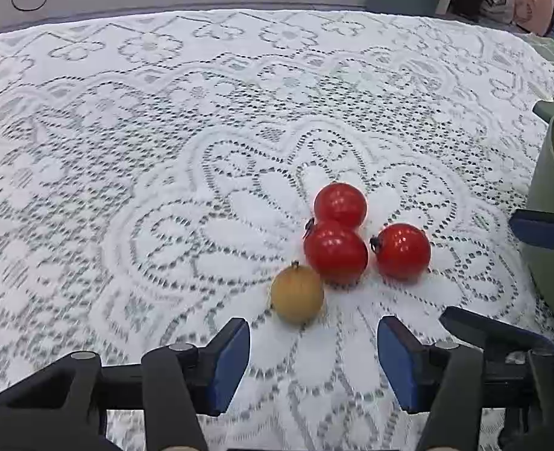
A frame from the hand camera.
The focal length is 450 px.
Assess if the point at (x=244, y=101) is at a larger distance from the camera than the point at (x=453, y=67).
no

i need the depth for the point at (x=449, y=179)
0.306 m

What is the distance between the camera and the point at (x=429, y=264)?
0.237 m

Compute the depth difference, the point at (x=495, y=302) minus the point at (x=342, y=446).
0.061 m

More than 0.1 m between the camera and the point at (x=74, y=127)?
yes

